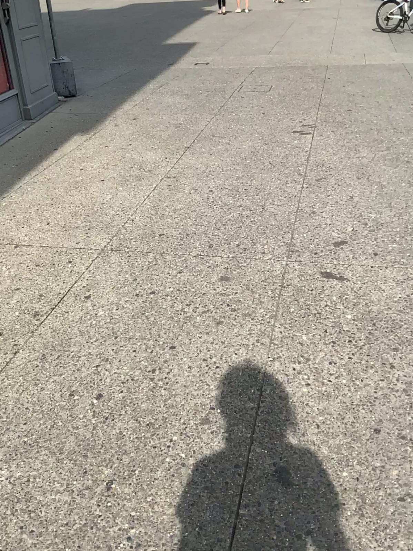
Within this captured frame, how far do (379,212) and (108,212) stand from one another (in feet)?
6.09

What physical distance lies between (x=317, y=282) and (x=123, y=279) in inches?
41.3

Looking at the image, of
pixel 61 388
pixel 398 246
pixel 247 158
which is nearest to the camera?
pixel 61 388

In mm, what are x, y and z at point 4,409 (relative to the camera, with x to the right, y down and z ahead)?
(-801, 530, 2186)

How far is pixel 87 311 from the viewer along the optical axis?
109 inches

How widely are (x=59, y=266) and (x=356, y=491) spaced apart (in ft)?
6.90

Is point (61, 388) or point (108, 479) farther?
point (61, 388)

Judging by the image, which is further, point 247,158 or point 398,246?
point 247,158

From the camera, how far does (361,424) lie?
6.61 ft

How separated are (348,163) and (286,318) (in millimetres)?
2291

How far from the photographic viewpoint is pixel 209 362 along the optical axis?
2381mm

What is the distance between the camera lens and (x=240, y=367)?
2.34 m

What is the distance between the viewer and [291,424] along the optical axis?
204cm

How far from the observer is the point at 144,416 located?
2115mm

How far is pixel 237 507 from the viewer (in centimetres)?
174

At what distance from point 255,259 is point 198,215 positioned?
0.76 meters

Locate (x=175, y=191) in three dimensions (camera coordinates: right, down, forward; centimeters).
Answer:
(-24, -64, 417)

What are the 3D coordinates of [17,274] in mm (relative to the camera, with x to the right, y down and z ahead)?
(-1094, -5, 3170)

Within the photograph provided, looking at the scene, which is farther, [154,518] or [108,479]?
[108,479]

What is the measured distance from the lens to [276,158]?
4.69 m

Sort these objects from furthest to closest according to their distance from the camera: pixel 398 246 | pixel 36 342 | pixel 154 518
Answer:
pixel 398 246 > pixel 36 342 > pixel 154 518

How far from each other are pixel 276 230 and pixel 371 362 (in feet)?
4.46

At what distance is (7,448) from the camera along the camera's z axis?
6.58 feet
